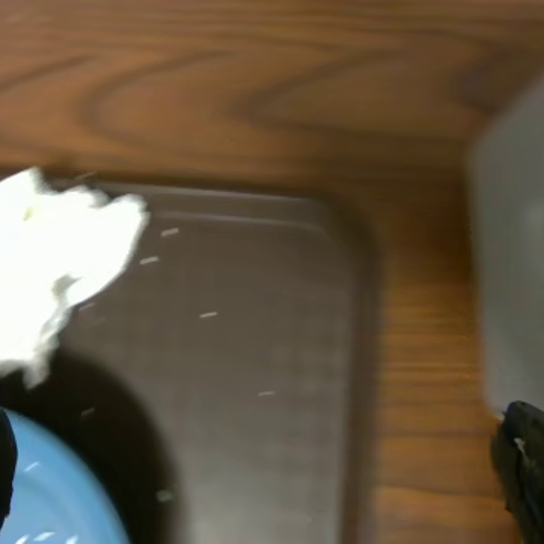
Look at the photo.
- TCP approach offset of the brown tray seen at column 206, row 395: 15 cm
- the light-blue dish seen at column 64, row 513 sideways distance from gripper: Left 10 cm
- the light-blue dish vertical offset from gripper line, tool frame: Down 16 cm
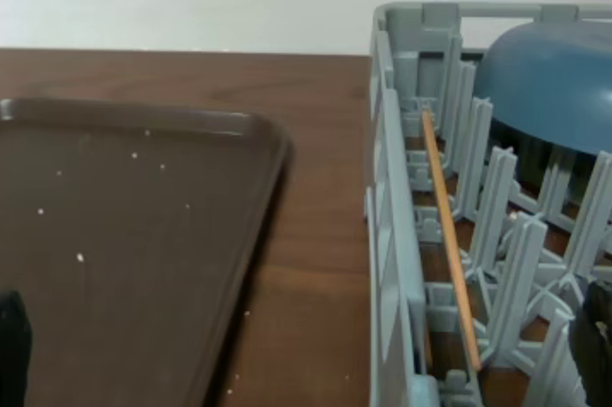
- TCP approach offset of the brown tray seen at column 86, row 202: 27 cm
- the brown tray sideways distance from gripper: Left 15 cm
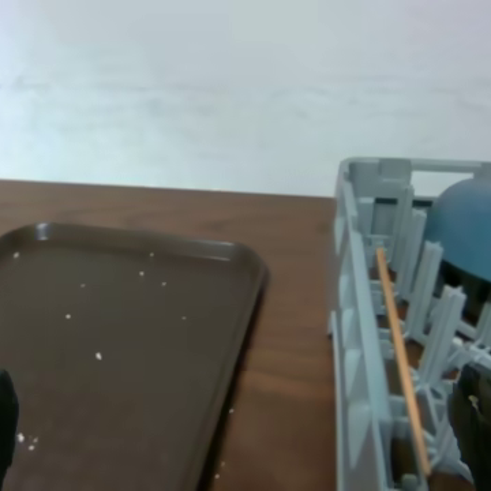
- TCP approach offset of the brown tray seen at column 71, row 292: 29 cm
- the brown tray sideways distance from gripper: Left 15 cm
